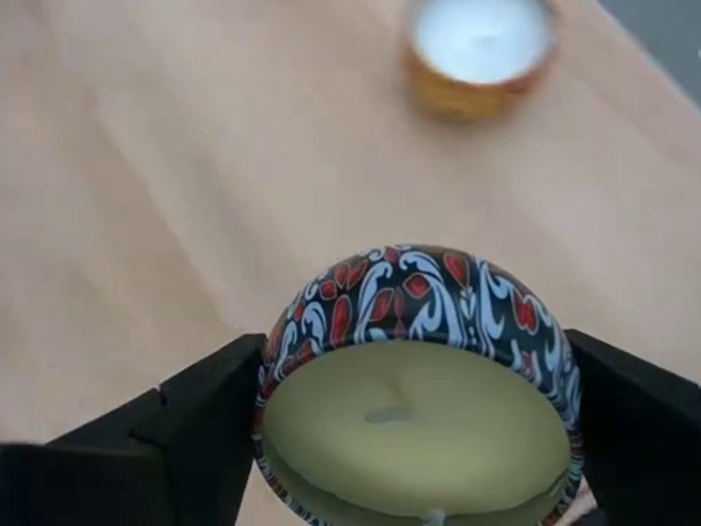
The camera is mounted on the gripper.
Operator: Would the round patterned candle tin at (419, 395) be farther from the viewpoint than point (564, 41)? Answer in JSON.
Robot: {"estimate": false}
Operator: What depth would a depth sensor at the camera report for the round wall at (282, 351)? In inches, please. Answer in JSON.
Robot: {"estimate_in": 3.1}
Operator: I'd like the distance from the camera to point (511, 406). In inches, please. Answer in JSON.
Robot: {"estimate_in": 3.0}
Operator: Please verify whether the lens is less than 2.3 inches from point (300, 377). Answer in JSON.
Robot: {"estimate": false}
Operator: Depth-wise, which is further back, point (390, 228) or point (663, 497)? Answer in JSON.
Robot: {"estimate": "point (390, 228)"}
